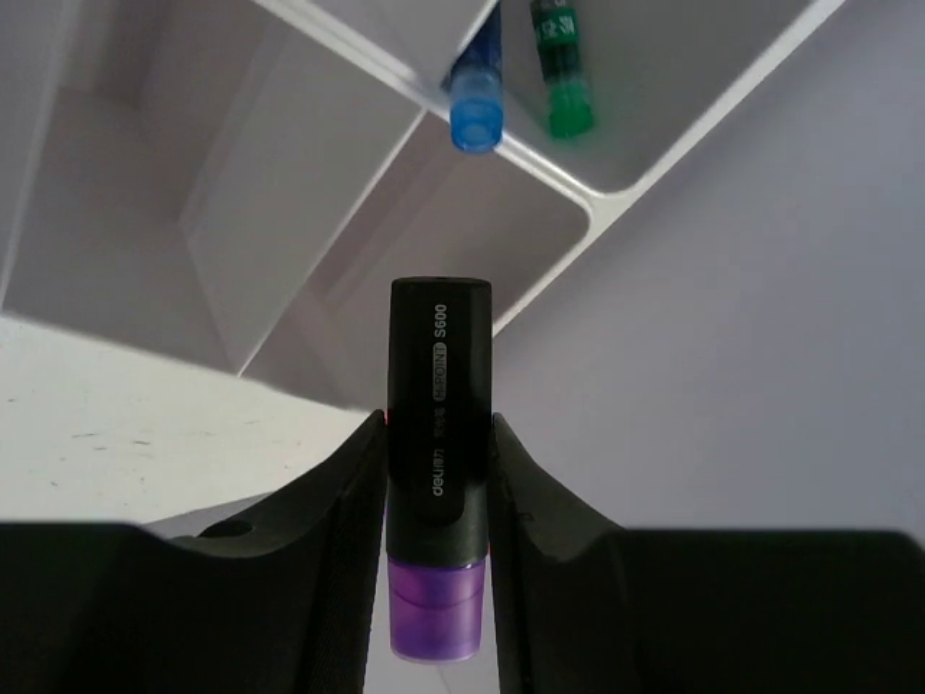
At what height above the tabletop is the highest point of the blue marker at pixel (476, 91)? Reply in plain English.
It reaches 4.8 inches.
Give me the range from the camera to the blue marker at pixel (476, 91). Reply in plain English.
The depth is 3.9 inches.
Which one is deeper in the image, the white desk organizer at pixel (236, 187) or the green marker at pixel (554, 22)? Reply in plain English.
It's the white desk organizer.
